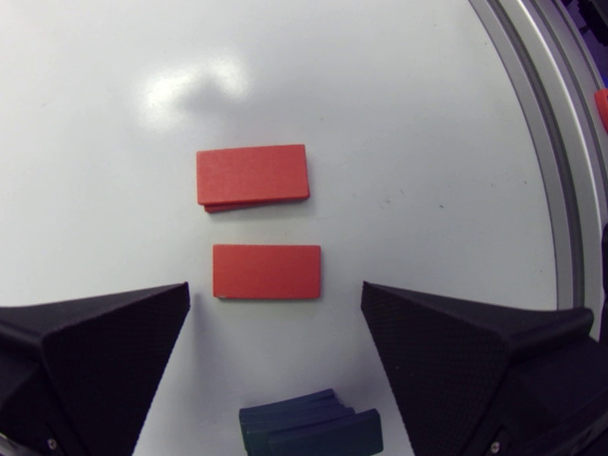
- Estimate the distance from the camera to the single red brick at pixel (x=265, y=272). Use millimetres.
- About 117 mm.
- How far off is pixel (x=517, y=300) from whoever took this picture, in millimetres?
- Somewhere near 138 mm.
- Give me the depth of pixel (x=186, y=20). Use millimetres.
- Maybe 121 mm.
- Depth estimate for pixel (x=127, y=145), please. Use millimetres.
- Roughly 116 mm from the viewpoint.
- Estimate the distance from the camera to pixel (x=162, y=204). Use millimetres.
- Roughly 118 mm from the viewpoint.
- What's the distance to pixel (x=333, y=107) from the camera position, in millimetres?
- Close to 128 mm.
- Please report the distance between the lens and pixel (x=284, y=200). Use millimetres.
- About 116 mm.
